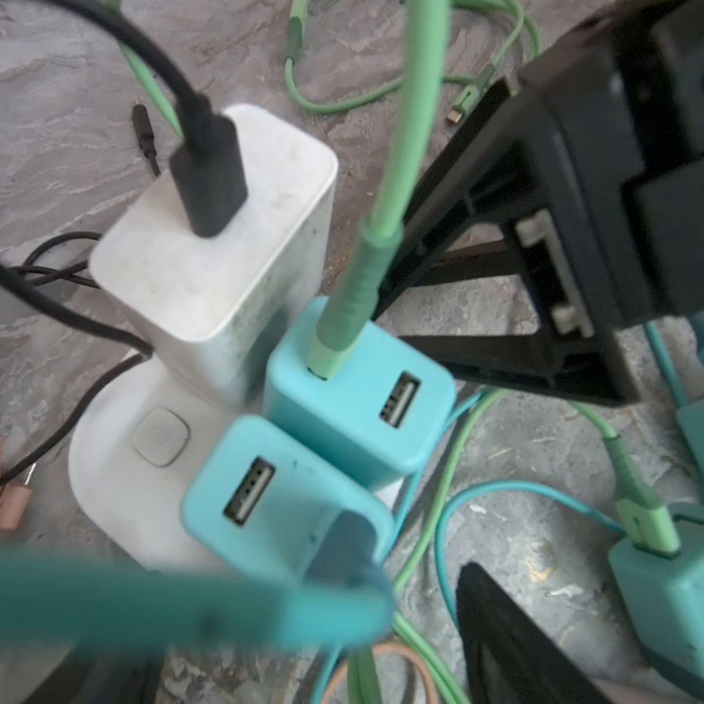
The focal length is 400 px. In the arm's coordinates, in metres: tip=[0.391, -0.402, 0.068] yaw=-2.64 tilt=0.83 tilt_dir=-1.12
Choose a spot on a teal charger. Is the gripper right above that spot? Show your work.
Teal charger: at (368, 419)
Spot straight below the gripper: (301, 563)
Error right in the image ≈ 0.011 m
Error up in the image ≈ 0.033 m
Image right, in the arm's axes = (cos(yaw), sin(yaw)) = (cos(-2.64), sin(-2.64)) = (-0.877, -0.481)
Image up, in the arm's axes = (-sin(yaw), cos(yaw)) = (0.481, -0.877)
Move = error right · image right + error up · image up = 0.011 · (-0.877, -0.481) + 0.033 · (0.481, -0.877) = (0.006, -0.034) m
Goal = tip + move = (0.391, -0.402) + (0.006, -0.034) = (0.397, -0.436) m
Length of the move = √(0.006² + (-0.034)²) = 0.035 m
Lined up (within 0.02 m)? 0.035 ≥ 0.02, so no
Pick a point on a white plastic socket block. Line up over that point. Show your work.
White plastic socket block: at (212, 297)
Spot straight below the gripper: (301, 563)
Error right in the image ≈ -0.021 m
Error up in the image ≈ 0.053 m
Image right, in the arm's axes = (cos(yaw), sin(yaw)) = (cos(-2.64), sin(-2.64)) = (-0.877, -0.481)
Image up, in the arm's axes = (-sin(yaw), cos(yaw)) = (0.481, -0.877)
Move = error right · image right + error up · image up = -0.021 · (-0.877, -0.481) + 0.053 · (0.481, -0.877) = (0.044, -0.036) m
Goal = tip + move = (0.391, -0.402) + (0.044, -0.036) = (0.435, -0.438) m
Length of the move = √(0.044² + (-0.036)²) = 0.057 m
Lined up before moving (within 0.02 m)? 0.057 ≥ 0.02, so no
